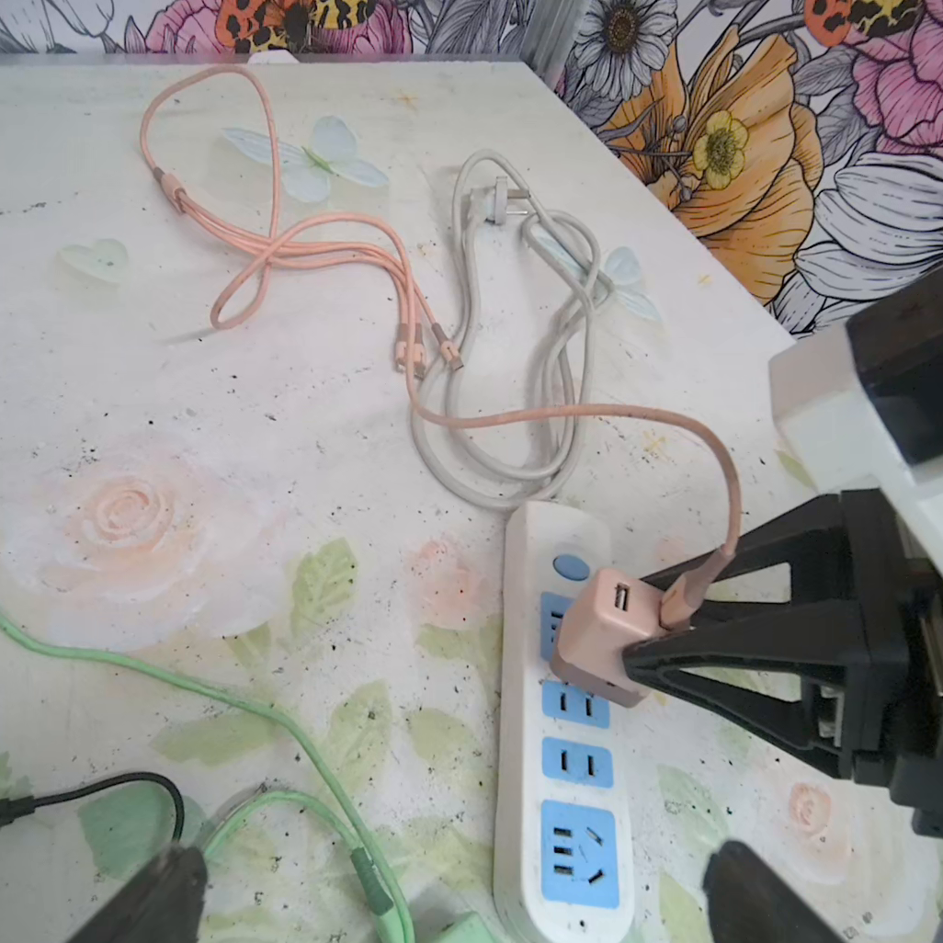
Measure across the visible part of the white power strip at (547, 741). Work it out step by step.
Actual size ≈ 5.2 cm
Edge pixels: (500, 744), (616, 739)
Size in pixels = √((616 − 500)² + (744 − 739)²) = 116 px
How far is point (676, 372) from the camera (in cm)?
48.4
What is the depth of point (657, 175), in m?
0.692
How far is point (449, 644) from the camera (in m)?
0.304
